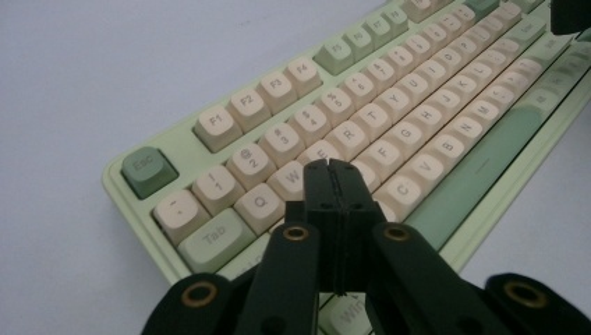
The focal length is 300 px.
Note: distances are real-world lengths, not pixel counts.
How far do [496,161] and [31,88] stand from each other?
0.29 meters

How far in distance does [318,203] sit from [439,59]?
16.2 centimetres

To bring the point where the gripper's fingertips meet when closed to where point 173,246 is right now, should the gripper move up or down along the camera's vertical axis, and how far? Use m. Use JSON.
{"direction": "down", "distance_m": 0.025}

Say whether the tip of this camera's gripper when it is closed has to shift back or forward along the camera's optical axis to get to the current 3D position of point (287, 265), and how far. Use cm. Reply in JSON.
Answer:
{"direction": "back", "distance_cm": 5.6}

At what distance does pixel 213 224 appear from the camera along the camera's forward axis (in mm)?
124

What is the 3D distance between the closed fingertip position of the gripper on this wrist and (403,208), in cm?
4.4

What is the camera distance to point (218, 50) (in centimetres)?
23.5

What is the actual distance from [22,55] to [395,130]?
0.27 metres

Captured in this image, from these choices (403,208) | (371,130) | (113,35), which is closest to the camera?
(403,208)

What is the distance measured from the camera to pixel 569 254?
6.04 inches

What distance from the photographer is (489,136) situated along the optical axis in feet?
0.53

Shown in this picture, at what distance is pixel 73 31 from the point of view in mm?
243

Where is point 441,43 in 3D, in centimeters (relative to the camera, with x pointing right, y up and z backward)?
(9.5, 8.1, -19.6)

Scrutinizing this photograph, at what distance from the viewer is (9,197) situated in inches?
6.40

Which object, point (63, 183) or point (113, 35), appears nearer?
point (63, 183)

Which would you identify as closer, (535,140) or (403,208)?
(403,208)

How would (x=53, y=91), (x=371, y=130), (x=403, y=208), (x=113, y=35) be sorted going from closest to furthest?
(x=403, y=208)
(x=371, y=130)
(x=53, y=91)
(x=113, y=35)

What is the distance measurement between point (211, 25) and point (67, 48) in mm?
111

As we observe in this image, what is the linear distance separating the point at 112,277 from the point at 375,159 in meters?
0.14

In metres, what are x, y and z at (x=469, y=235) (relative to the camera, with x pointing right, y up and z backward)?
(0.077, -0.030, -0.134)

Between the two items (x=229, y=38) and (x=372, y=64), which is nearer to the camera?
(x=372, y=64)

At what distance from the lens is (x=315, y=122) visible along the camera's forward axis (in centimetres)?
15.2

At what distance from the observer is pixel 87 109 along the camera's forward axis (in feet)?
0.65

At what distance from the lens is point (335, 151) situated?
5.79 inches

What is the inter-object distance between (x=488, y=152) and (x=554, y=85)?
0.257 ft

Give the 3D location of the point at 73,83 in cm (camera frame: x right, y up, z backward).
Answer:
(-15.7, 6.0, -21.1)

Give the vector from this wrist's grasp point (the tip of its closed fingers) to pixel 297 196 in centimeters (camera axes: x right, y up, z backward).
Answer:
(-0.9, -0.5, -2.1)
